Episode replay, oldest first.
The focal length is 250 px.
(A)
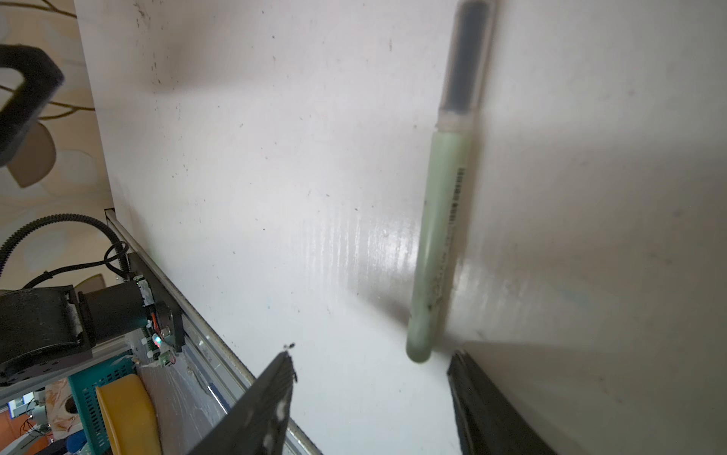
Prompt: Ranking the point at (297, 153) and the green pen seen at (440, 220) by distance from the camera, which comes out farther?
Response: Of the point at (297, 153) and the green pen seen at (440, 220), the more remote from the camera is the point at (297, 153).

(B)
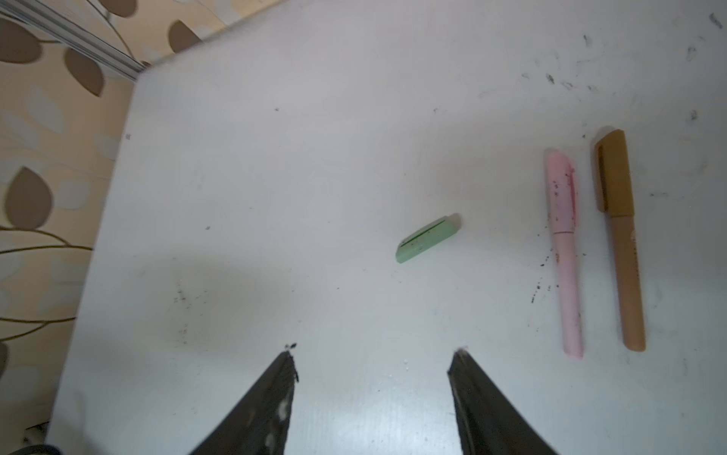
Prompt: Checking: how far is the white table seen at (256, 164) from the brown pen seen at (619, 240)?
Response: The direct distance between the white table seen at (256, 164) and the brown pen seen at (619, 240) works out to 382 mm.

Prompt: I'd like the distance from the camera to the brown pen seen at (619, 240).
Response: The brown pen seen at (619, 240) sits 172 mm from the camera.

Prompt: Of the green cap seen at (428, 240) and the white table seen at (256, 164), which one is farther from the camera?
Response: Between the green cap seen at (428, 240) and the white table seen at (256, 164), the one that lies farther from the camera is the white table.

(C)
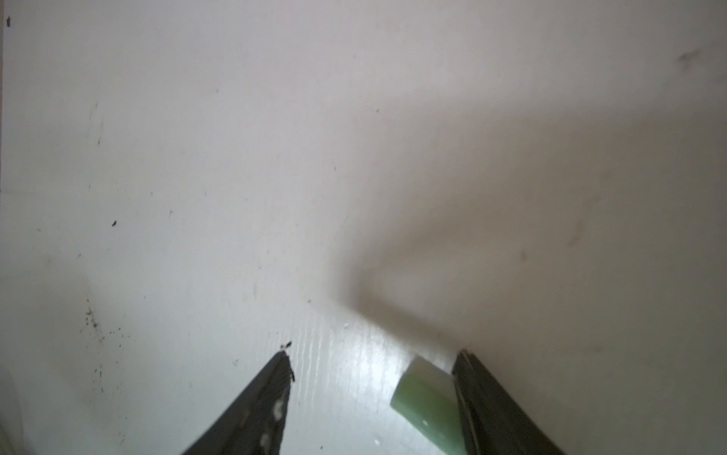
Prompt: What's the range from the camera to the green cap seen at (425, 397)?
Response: The depth of the green cap seen at (425, 397) is 98 mm.

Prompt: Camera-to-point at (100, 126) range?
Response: The range from the camera to the point at (100, 126) is 224 mm.

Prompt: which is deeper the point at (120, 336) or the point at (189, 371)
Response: Comparing how far the point at (120, 336) and the point at (189, 371) are from the camera, the farther is the point at (120, 336).

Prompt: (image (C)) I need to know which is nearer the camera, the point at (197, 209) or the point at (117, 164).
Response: Comparing the point at (197, 209) with the point at (117, 164), the nearer to the camera is the point at (197, 209).

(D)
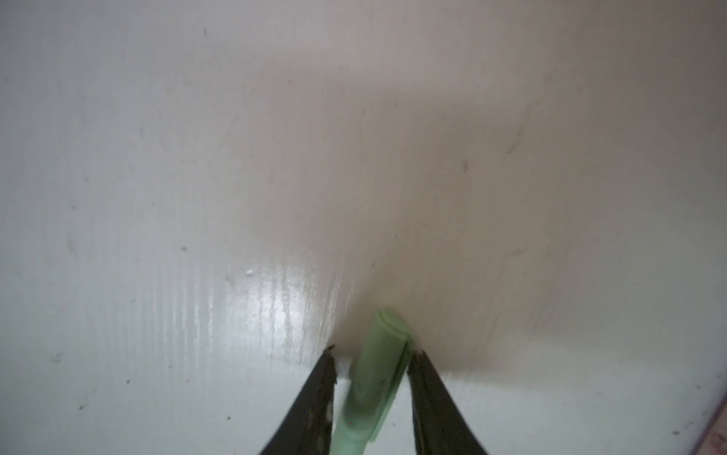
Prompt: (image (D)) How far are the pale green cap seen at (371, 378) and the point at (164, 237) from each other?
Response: The distance separating the pale green cap seen at (371, 378) and the point at (164, 237) is roughly 84 mm.

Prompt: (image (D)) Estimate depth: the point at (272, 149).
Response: The picture puts the point at (272, 149) at a depth of 78 mm.

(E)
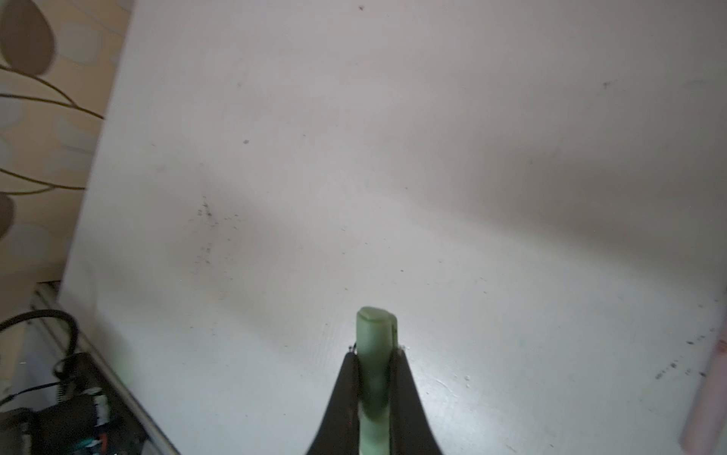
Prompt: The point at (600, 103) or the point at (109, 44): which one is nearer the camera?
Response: Of the point at (600, 103) and the point at (109, 44), the lower depth value goes to the point at (600, 103).

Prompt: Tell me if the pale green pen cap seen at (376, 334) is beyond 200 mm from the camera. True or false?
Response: false

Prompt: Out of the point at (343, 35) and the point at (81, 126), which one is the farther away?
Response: When the point at (343, 35) and the point at (81, 126) are compared by camera distance, the farther is the point at (81, 126).

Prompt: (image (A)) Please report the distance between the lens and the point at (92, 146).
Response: Seen from the camera, the point at (92, 146) lies at a depth of 501 mm.

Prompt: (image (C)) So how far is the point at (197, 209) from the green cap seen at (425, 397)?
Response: From the point at (197, 209) to the green cap seen at (425, 397) it is 165 mm.

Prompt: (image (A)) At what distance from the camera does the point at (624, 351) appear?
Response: The point at (624, 351) lies at roughly 68 mm from the camera.

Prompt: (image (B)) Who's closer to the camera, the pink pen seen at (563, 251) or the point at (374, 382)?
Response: Between the pink pen seen at (563, 251) and the point at (374, 382), the one that comes first in depth is the pink pen seen at (563, 251).

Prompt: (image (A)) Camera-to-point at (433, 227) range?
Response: The depth of the point at (433, 227) is 91 mm.

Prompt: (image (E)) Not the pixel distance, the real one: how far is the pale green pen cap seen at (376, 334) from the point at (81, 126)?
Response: The distance from the pale green pen cap seen at (376, 334) to the point at (81, 126) is 707 mm.

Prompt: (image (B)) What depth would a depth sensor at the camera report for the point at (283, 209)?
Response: As far as I can tell, the point at (283, 209) is 315 mm from the camera.

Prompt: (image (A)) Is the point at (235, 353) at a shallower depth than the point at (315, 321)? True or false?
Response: false

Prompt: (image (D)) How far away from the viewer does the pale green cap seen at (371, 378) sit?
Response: From the lens, the pale green cap seen at (371, 378) is about 91 mm away.

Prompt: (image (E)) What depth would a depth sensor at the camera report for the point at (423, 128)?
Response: Along the camera's viewing axis, the point at (423, 128) is 226 mm out.

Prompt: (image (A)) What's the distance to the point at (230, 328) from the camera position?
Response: The distance from the camera to the point at (230, 328) is 231 mm.

